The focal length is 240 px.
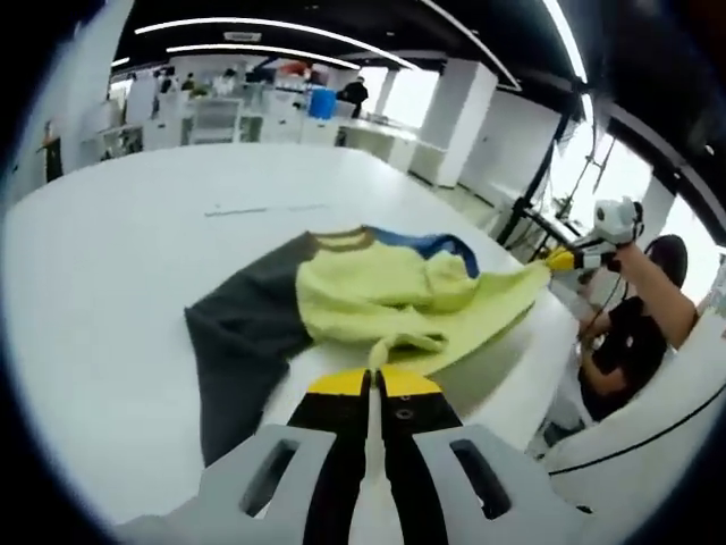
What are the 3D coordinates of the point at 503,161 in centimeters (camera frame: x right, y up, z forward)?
(246.8, 201.0, 374.3)

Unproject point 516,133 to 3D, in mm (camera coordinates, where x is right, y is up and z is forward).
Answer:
(2682, 2504, 3361)

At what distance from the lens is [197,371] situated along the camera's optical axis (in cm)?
17.0

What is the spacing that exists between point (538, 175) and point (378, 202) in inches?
23.58

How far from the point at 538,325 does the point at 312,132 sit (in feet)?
7.923

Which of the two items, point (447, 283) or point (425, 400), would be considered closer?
point (425, 400)

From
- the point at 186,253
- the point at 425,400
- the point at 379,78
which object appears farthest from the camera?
the point at 379,78

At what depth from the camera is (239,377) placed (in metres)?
0.182

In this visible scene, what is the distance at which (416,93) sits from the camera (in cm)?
418.4

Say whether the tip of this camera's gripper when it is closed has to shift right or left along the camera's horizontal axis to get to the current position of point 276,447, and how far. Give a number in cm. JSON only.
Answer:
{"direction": "left", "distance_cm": 2.4}

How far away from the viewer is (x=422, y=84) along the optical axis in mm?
4044

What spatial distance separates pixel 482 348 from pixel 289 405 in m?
0.271

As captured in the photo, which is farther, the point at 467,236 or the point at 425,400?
the point at 467,236

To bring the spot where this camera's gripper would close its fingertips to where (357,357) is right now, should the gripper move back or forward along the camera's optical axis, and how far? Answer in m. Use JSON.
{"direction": "forward", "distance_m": 0.127}

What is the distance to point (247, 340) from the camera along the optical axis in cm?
21.5

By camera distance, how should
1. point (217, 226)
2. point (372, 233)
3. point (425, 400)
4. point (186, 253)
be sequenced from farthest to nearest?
point (372, 233)
point (217, 226)
point (186, 253)
point (425, 400)

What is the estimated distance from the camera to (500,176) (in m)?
3.856

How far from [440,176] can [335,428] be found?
430.3 cm

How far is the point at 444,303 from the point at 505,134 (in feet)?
15.675

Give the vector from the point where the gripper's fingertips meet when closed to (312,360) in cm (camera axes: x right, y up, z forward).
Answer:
(-5.9, -4.5, 10.8)

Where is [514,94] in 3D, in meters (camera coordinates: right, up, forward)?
(2.727, 3.327, 3.102)

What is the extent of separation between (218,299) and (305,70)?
6.381m

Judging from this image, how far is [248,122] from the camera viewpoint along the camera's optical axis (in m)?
1.836

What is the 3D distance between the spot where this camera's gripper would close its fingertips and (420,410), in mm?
57

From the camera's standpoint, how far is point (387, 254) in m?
0.414

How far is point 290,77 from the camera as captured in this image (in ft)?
13.389

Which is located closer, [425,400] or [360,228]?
[425,400]
